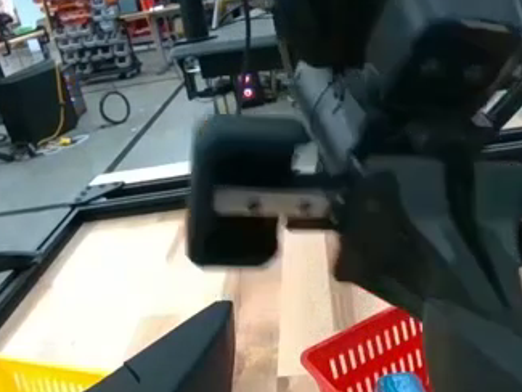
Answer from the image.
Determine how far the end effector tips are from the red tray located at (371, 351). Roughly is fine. around 230 mm
